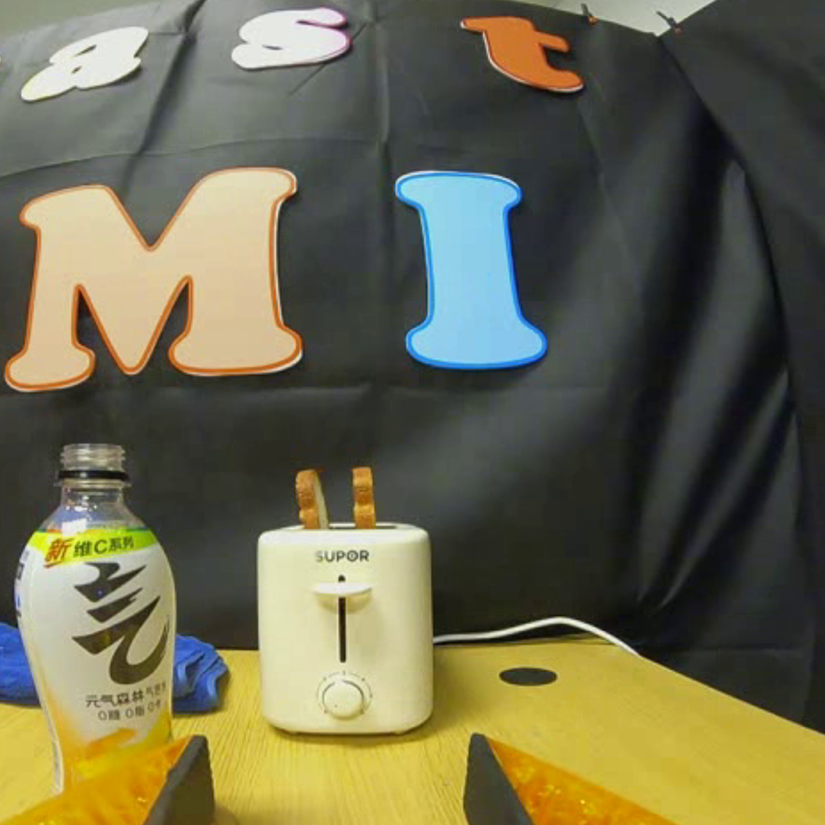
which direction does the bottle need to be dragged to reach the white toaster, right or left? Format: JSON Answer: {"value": "right"}
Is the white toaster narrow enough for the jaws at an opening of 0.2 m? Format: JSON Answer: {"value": true}
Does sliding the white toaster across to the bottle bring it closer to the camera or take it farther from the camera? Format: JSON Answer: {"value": "closer"}
